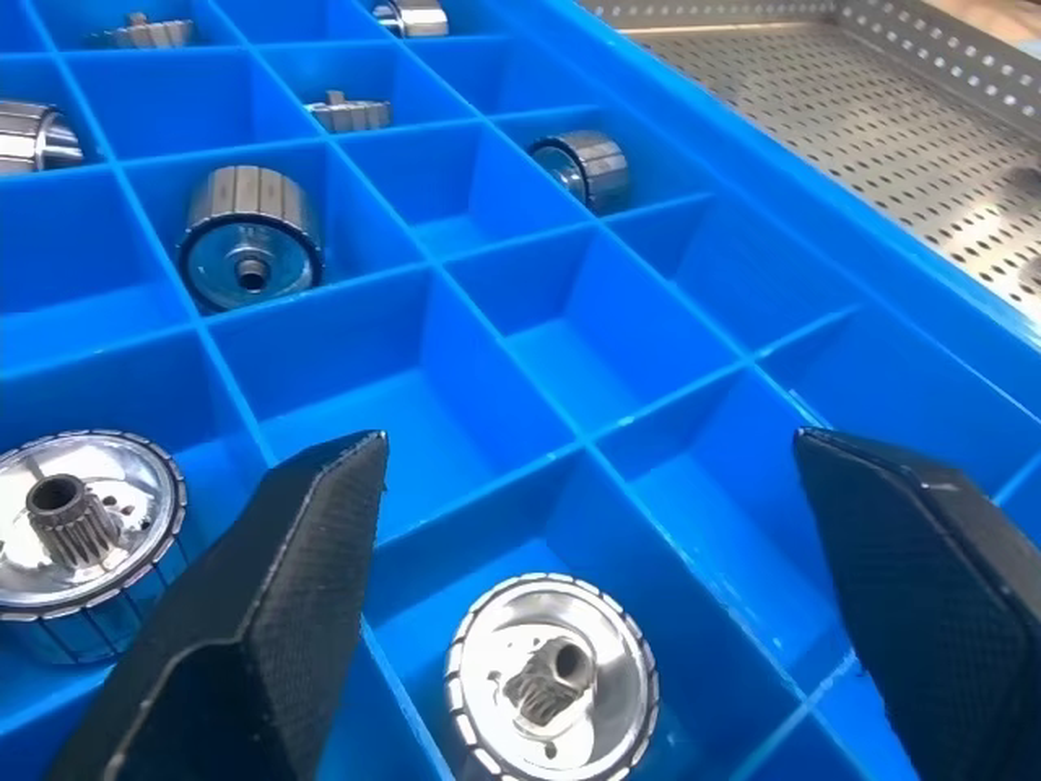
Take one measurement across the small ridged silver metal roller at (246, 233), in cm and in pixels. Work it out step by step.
Real size ≈ 3.2 cm
Opposite edges: (180, 250), (312, 217)
Size in pixels = √((312 − 180)² + (250 − 217)²) = 136 px
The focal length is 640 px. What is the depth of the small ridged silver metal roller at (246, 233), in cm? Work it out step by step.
Distance from the camera = focal length × real size / size in pixels = 640 × 3.2 / 136 = 15.1 cm
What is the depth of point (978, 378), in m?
0.154
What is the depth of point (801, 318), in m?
0.185
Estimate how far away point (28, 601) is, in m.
0.096
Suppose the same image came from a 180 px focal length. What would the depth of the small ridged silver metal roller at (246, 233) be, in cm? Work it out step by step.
Distance from the camera = focal length × real size / size in pixels = 180 × 3.2 / 136 = 4.2 cm
